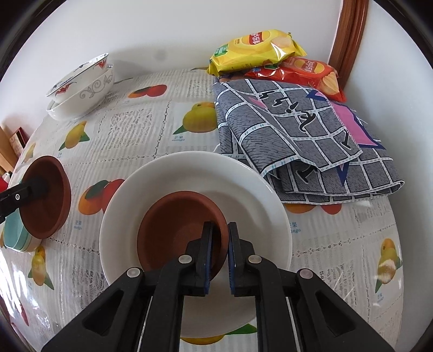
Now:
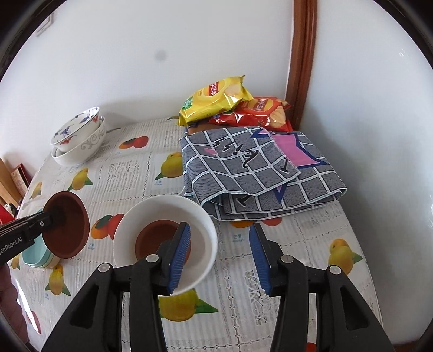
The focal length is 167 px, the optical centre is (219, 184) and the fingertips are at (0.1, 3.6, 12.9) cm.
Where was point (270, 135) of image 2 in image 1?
[327, 100]
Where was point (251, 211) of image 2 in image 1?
[314, 191]
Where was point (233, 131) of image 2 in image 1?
[285, 86]
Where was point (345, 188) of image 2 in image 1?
[403, 181]
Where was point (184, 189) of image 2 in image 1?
[220, 148]
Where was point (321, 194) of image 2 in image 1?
[384, 182]
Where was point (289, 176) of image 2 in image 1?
[352, 154]
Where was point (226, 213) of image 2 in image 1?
[284, 190]
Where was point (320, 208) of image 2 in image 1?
[374, 200]
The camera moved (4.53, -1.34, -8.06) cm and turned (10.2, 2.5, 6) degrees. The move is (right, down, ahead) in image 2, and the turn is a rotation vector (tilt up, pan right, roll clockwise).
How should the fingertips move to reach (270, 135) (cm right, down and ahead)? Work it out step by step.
In image 1: (327, 100)
Lens distortion: too large to triangulate
Estimated depth: about 29.4 cm
Right of the camera: about 9.5 cm
Down from the camera: about -9.2 cm
From the fingertips = (right, down, depth) - fingertips = (9.5, -9.2, 29.4) - (0.1, 3.6, 12.9) = (9.4, -12.8, 16.5) cm
Would the fingertips close on that exact spot? no
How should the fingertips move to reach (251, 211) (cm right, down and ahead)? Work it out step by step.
In image 1: (314, 191)
Lens distortion: too large to triangulate
Estimated depth: about 22.7 cm
Right of the camera = (x - centre x) * depth / focal length = (251 - 219) * 22.7 / 167 = 4.3 cm
Down from the camera = (y - centre y) * depth / focal length = (211 - 184) * 22.7 / 167 = 3.7 cm
From the fingertips = (right, down, depth) - fingertips = (4.3, 3.7, 22.7) - (0.1, 3.6, 12.9) = (4.2, 0.1, 9.8) cm
Would the fingertips close on that exact spot? no
